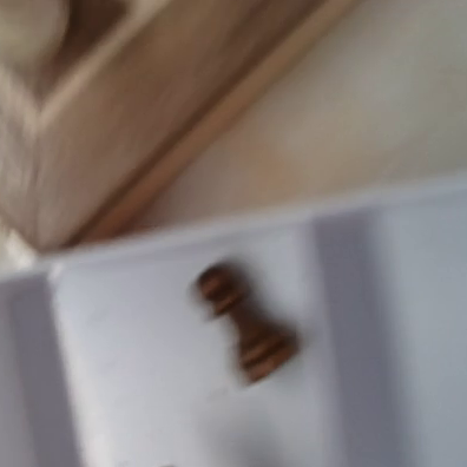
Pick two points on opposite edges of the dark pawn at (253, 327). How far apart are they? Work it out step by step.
True size ≈ 2.6 cm
Endpoints: (219, 263), (276, 368)
Size in the image = √((276 − 219)² + (368 − 263)²) = 119 px
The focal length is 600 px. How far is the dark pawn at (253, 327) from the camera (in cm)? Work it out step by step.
Distance from the camera = focal length × true size ÷ size in the image = 600 × 2.6 ÷ 119 = 13.1 cm
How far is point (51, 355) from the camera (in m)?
0.15
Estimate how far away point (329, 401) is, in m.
0.14
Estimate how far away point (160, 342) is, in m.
0.15
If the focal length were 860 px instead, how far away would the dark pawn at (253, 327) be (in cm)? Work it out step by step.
Distance from the camera = focal length × true size ÷ size in the image = 860 × 2.6 ÷ 119 = 18.8 cm
